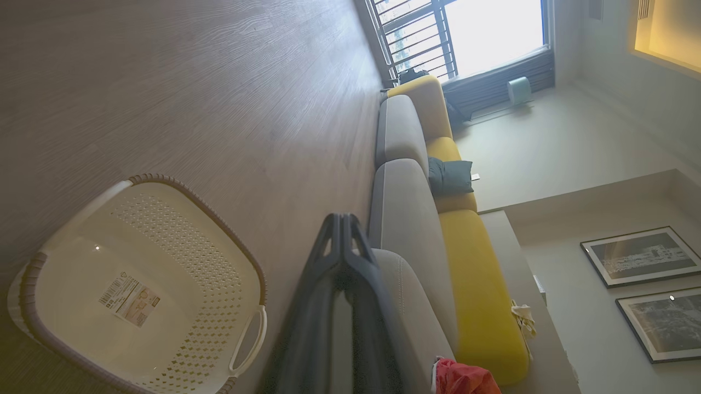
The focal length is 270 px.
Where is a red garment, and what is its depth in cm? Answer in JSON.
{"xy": [461, 379], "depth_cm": 55.1}
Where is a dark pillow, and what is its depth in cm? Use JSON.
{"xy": [449, 173], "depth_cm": 216.0}
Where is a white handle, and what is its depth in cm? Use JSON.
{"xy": [234, 371], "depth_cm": 38.8}
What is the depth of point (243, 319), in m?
0.460
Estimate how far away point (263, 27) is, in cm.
98.6
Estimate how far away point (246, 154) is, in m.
0.737
